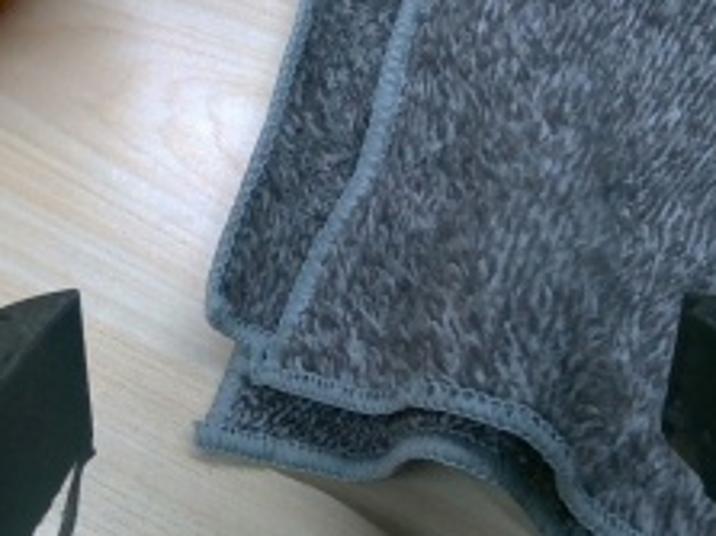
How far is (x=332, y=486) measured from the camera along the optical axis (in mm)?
157

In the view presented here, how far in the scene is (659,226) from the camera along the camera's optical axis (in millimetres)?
174

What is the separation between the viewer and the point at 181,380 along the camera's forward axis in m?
0.16

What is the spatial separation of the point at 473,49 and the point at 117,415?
123 mm

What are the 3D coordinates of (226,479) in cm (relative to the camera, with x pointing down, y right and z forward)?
(4.8, -3.0, 15.6)

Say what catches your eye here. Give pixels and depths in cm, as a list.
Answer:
- folded grey cloth (531, 213): 14.1 cm

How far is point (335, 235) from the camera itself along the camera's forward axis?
16.4 centimetres

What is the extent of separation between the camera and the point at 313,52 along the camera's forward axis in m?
0.19

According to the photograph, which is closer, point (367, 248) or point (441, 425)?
point (441, 425)

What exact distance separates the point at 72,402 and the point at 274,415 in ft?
0.24

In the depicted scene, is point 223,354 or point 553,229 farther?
point 223,354

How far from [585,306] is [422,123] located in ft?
0.22

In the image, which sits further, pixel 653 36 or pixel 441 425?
pixel 653 36

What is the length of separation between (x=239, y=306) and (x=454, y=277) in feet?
0.17

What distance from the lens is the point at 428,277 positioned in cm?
14.7

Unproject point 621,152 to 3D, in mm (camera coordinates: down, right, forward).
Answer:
(-29, 65, 179)

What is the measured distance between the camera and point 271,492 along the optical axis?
0.16m

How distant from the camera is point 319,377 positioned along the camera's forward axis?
14.7 centimetres
